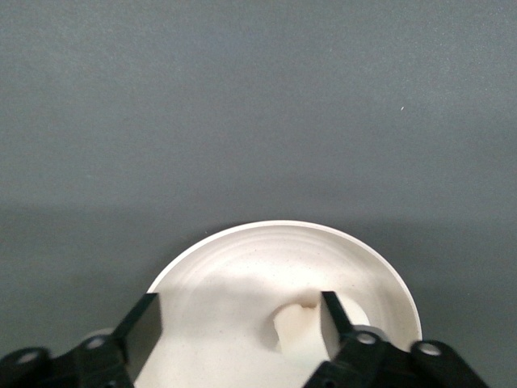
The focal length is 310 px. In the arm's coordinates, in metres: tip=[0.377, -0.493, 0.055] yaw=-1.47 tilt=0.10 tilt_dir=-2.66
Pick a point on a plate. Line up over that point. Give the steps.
Plate: pixel (241, 266)
Spot straight below the gripper: (243, 273)
Gap right in the image ≈ 0.000 m
Gap up in the image ≈ 0.005 m
Image right, in the arm's axes = (cos(yaw), sin(yaw)) = (cos(-1.47), sin(-1.47)) = (0.101, -0.995)
Image up, in the arm's axes = (-sin(yaw), cos(yaw)) = (0.995, 0.101)
Move = gap right × image right + gap up × image up = 0.000 × (0.101, -0.995) + 0.005 × (0.995, 0.101) = (0.005, 0.001) m
Goal = tip + move = (0.377, -0.493) + (0.005, 0.001) = (0.382, -0.492) m
Length of the move = √(0.005² + 0.001²) = 0.005 m
Lined up already (within 0.02 m)? 0.005 < 0.02, so yes
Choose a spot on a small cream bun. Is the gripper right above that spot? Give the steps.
Small cream bun: pixel (296, 331)
Spot straight below the gripper: (243, 273)
Gap right in the image ≈ 0.035 m
Gap up in the image ≈ -0.037 m
Image right, in the arm's axes = (cos(yaw), sin(yaw)) = (cos(-1.47), sin(-1.47)) = (0.101, -0.995)
Image up, in the arm's axes = (-sin(yaw), cos(yaw)) = (0.995, 0.101)
Move = gap right × image right + gap up × image up = 0.035 × (0.101, -0.995) + (-0.037) × (0.995, 0.101) = (-0.033, -0.039) m
Goal = tip + move = (0.377, -0.493) + (-0.033, -0.039) = (0.344, -0.532) m
Length of the move = √((-0.033)² + (-0.039)²) = 0.051 m
Lined up (within 0.02 m)? 0.051 ≥ 0.02, so no
